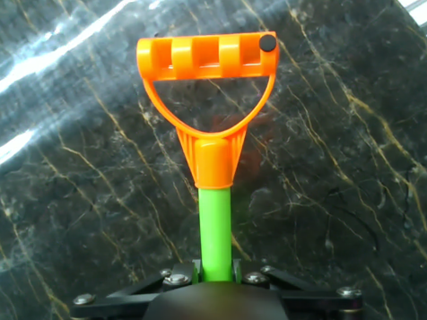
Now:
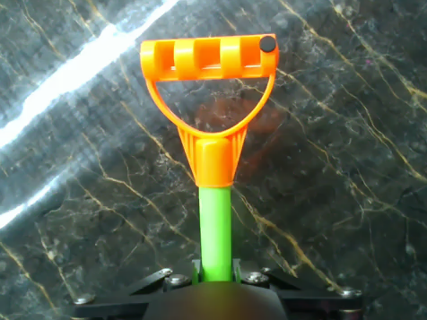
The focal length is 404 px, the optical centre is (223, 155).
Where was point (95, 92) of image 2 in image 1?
[62, 66]
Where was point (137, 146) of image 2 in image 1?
[95, 121]
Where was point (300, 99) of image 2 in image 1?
[248, 94]
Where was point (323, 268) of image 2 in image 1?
[249, 252]
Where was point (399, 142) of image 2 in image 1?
[332, 145]
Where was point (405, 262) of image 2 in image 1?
[322, 255]
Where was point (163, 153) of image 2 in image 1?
[118, 131]
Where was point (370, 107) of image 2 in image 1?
[310, 109]
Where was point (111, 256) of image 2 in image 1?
[61, 220]
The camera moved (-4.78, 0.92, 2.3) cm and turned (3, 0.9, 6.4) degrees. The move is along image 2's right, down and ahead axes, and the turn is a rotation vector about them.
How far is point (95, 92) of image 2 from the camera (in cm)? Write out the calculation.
Match in image 1: (62, 66)
Lens distortion: small
Corrected for the turn = (62, 66) rotated by (-3, -0.9, -6.4) degrees = (48, 106)
Shift in x = 48 - 95 = -47 px
Pixels from centre = 48 - 223 = -175 px
Depth = (focal length · move right - pixels from centre · move ahead) / shift = (404 · (-4.78) - (-175) · 2.3) / (-47) = (-1931.12 - (-402.5)) / (-47) = -1528.62 / (-47) = 32.5 cm
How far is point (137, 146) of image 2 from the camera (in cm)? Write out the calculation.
Match in image 1: (95, 121)
Lens distortion: small
Corrected for the turn = (95, 121) rotated by (-3, -0.9, -6.4) degrees = (86, 157)
Shift in x = 86 - 137 = -51 px
Pixels from centre = 86 - 223 = -137 px
Depth = (focal length · move right - pixels from centre · move ahead) / shift = (404 · (-4.78) - (-137) · 2.3) / (-51) = (-1931.12 - (-315.1)) / (-51) = -1616.02 / (-51) = 31.7 cm
